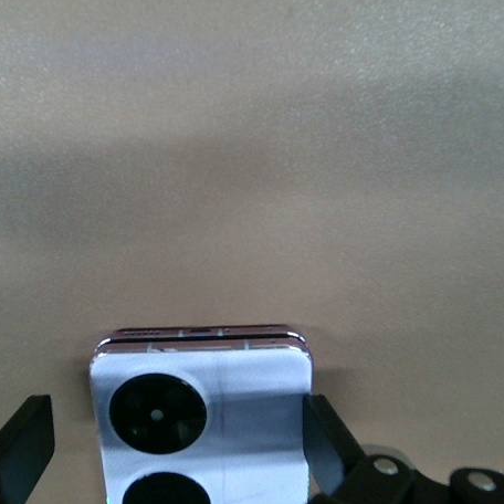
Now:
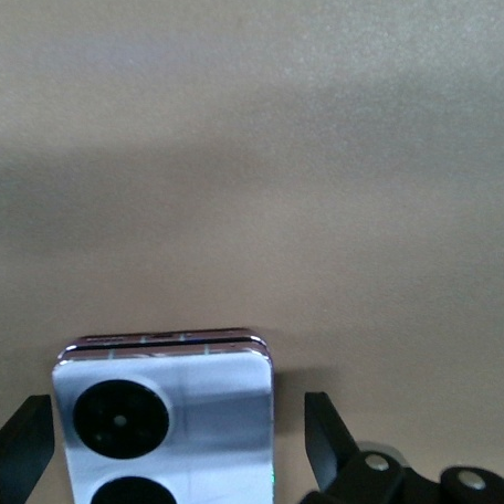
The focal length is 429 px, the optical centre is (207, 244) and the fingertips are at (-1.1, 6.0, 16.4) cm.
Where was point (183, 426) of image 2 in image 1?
[220, 422]
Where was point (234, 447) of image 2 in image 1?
[271, 444]
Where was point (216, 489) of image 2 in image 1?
[250, 487]
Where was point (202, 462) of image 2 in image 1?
[238, 459]
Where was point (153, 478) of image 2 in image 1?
[187, 474]
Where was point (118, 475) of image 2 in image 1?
[153, 471]
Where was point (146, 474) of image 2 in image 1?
[181, 470]
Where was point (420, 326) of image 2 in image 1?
[465, 329]
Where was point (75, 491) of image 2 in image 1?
[108, 485]
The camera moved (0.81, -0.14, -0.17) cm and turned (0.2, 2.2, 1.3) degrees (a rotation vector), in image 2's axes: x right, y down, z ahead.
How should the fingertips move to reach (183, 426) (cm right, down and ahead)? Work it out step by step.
In image 1: (220, 422)
Lens distortion: small
With the camera's turn undone = (220, 422) rotated by (-0.2, -2.2, -1.3) degrees = (208, 423)
Disparity in x = 208 - 183 = 25 px
Pixels from centre = 208 - 207 = 1 px
Depth = (focal length × move right - pixels from centre × move ahead) / disparity = (429 × 0.81 - 1 × (-0.17)) / 25 = (347.49 - (-0.17)) / 25 = 347.66 / 25 = 13.9 cm
Right of the camera = (x - centre x) × depth / focal length = (183 - 207) × 13.9 / 429 = -0.8 cm
Down from the camera = (y - centre y) × depth / focal length = (426 - 244) × 13.9 / 429 = 5.9 cm
From the fingertips = (right, down, depth) - fingertips = (-0.8, 5.9, 13.9) - (-1.1, 6.0, 16.4) = (0.3, -0.1, -2.5) cm
Is that point where the fingertips would close? yes
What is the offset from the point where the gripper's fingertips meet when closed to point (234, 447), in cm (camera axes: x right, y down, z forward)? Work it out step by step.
In image 1: (271, 444)
Lens distortion: small
With the camera's turn undone = (271, 444) rotated by (-0.2, -2.2, -1.3) degrees = (259, 443)
Disparity in x = 259 - 234 = 25 px
Pixels from centre = 259 - 207 = 52 px
Depth = (focal length × move right - pixels from centre × move ahead) / disparity = (429 × 0.81 - 52 × (-0.17)) / 25 = (347.49 - (-8.84)) / 25 = 356.33 / 25 = 14.3 cm
Right of the camera = (x - centre x) × depth / focal length = (234 - 207) × 14.3 / 429 = 0.9 cm
Down from the camera = (y - centre y) × depth / focal length = (447 - 244) × 14.3 / 429 = 6.8 cm
From the fingertips = (right, down, depth) - fingertips = (0.9, 6.8, 14.3) - (-1.1, 6.0, 16.4) = (2.0, 0.8, -2.1) cm
Is that point where the fingertips would close? yes
